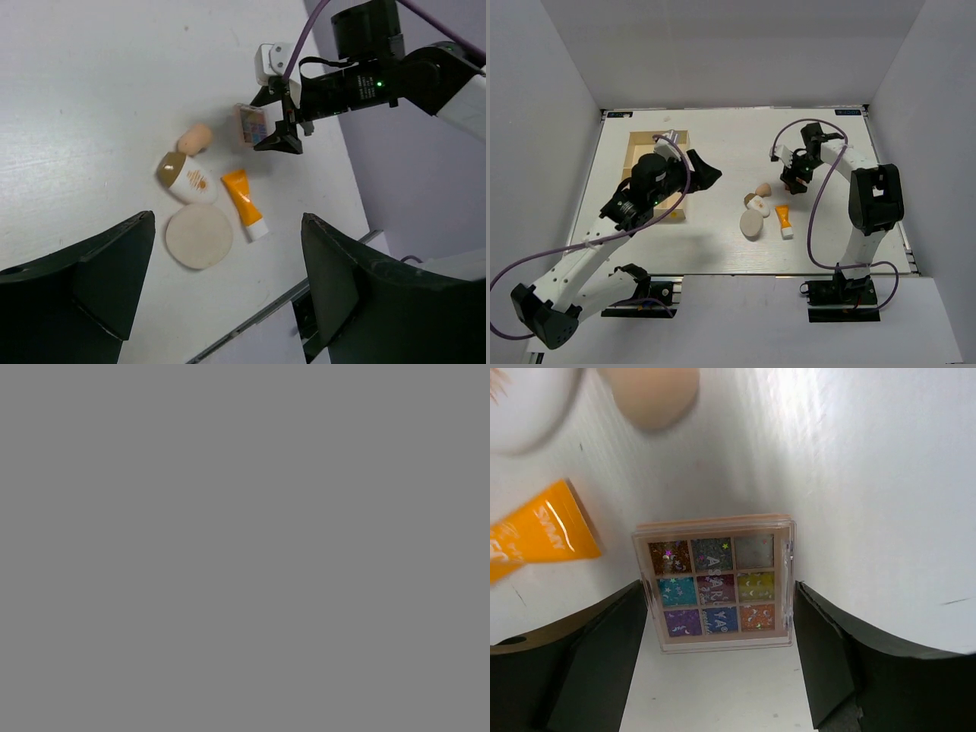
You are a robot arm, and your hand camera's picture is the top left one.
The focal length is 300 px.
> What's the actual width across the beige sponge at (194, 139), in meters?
0.036 meters
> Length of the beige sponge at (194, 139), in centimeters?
It measures roughly 5.6 centimeters.
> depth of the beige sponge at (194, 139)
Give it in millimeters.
Maybe 424 millimeters.
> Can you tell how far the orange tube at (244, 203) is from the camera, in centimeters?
Close to 47.4 centimeters.
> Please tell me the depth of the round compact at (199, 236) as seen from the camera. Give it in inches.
Estimated at 15.5 inches.
